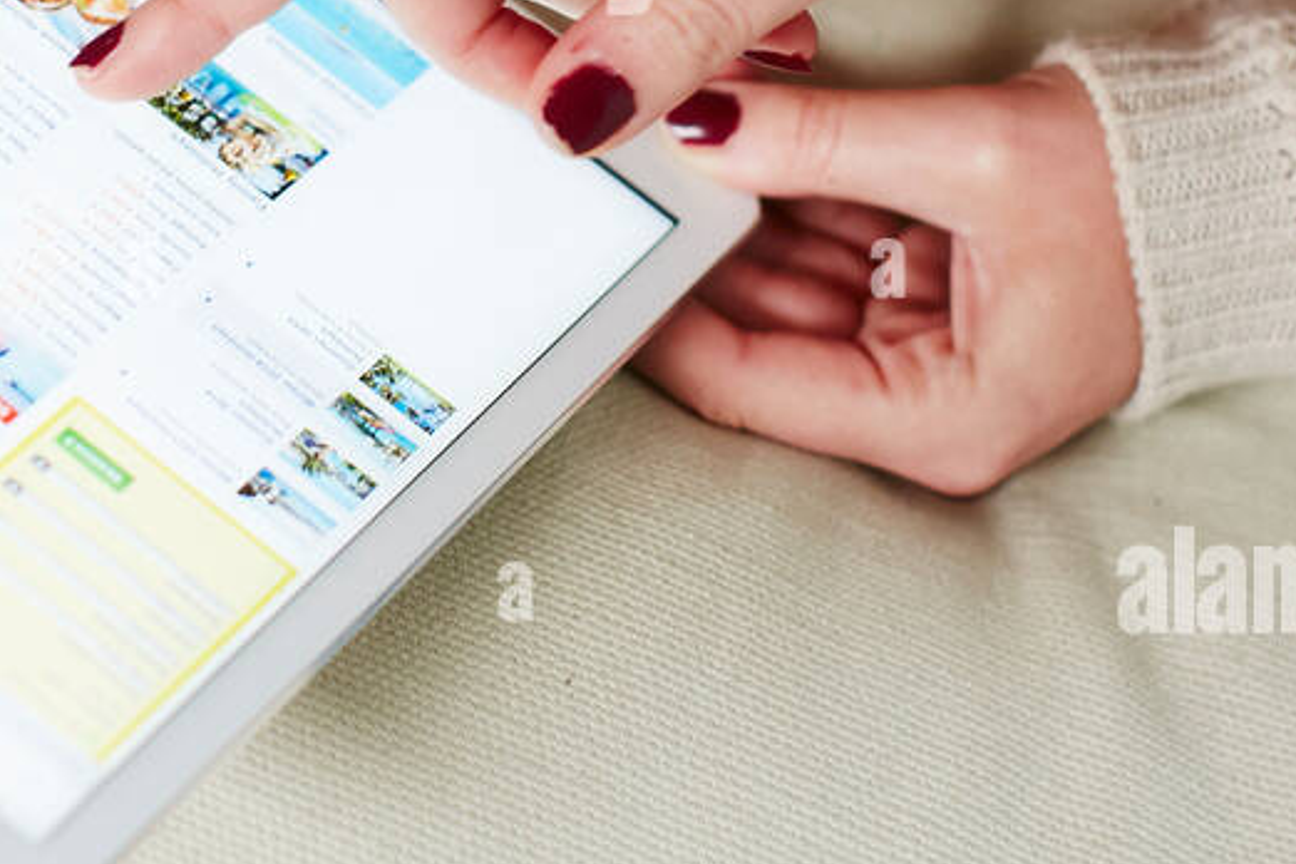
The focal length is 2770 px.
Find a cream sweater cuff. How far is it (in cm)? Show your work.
Location: (1207, 209)
Opposite edges: (1168, 40), (1247, 378)
Size in the image = √((1247 - 1168)² + (378 - 40)²) = 347 px
Actual size ≈ 6.9 cm
Depth = focal length × actual size / size in the image = 2770 × 6.9 / 347 = 55.1 cm
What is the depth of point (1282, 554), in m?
0.556
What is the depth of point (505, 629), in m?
0.514
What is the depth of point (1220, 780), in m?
0.526
